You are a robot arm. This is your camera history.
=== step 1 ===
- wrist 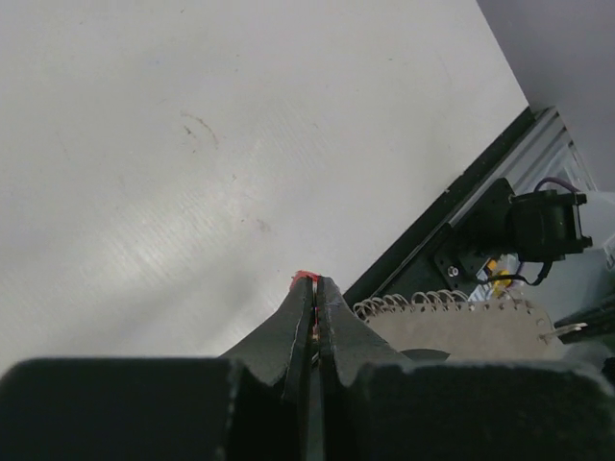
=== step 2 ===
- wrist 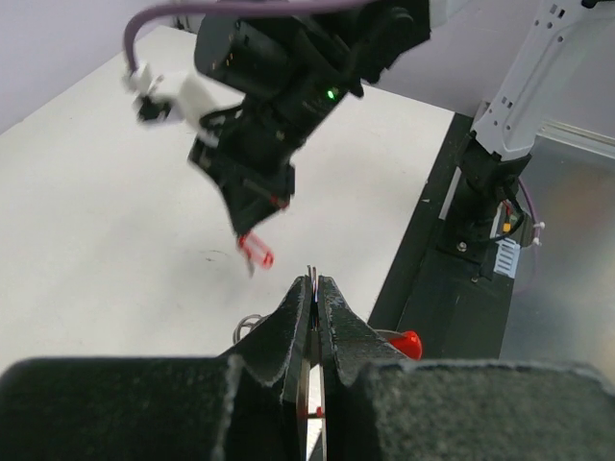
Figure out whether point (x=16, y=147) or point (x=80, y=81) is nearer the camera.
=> point (x=16, y=147)
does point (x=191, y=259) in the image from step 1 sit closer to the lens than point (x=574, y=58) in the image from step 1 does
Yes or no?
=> yes
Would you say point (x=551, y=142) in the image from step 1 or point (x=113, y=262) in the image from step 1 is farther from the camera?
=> point (x=551, y=142) in the image from step 1
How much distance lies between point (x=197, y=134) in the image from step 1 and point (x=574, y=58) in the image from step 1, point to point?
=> about 0.601 metres
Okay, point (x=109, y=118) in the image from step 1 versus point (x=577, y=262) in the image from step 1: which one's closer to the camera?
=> point (x=109, y=118) in the image from step 1
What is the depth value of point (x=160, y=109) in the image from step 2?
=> about 0.338 metres
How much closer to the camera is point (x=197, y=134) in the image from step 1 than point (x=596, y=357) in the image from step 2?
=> 0.103 metres
